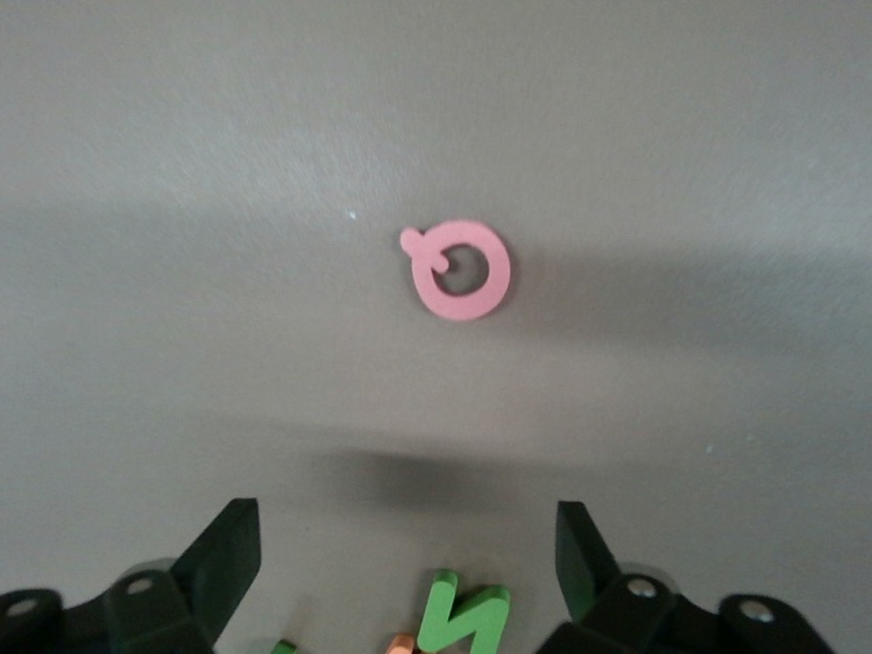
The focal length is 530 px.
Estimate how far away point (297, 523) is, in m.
0.205
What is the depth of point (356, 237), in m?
0.182
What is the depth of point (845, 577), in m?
0.185
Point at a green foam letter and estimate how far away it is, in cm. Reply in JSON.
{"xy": [480, 619], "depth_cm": 19.6}
